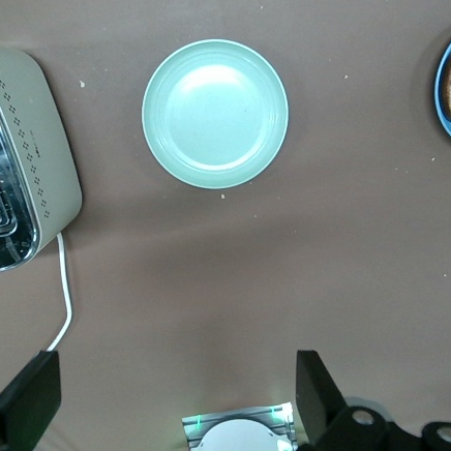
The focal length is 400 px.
How far does the TCP still need to travel forward to reach the level of the toaster at pixel <40, 151>?
A. 31.3 centimeters B. 15.5 centimeters
A. 31.3 centimeters
What's the sideways correction so the jaws line up with the toaster at pixel <40, 151>?
A. left by 18.3 centimeters B. right by 18.3 centimeters
A. left by 18.3 centimeters
camera image wise should i go up or down to be aiming at the toaster at pixel <40, 151>
A. up B. down
A. up
